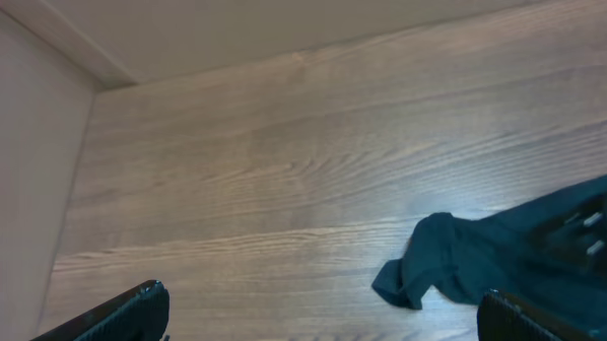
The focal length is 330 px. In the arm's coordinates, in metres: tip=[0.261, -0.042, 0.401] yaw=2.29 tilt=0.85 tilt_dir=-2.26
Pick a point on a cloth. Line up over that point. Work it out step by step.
Cloth: at (503, 252)
Where the gripper would land: (375, 313)
Gap right in the picture ≈ 0.182 m
Gap up in the picture ≈ 0.081 m
Picture right, in the arm's axes = (cos(yaw), sin(yaw)) = (cos(2.29), sin(2.29)) = (-0.659, 0.752)
Picture up, in the arm's axes = (-sin(yaw), cos(yaw)) = (-0.752, -0.659)
Move = gap right × picture right + gap up × picture up = 0.182 × (-0.659, 0.752) + 0.081 × (-0.752, -0.659) = (-0.181, 0.083) m
New position = tip + move = (0.261, -0.042) + (-0.181, 0.083) = (0.080, 0.041) m
Length of the move = √((-0.181)² + 0.083²) = 0.199 m
Lined up before the move (within 0.02 m)? 0.199 ≥ 0.02, so no
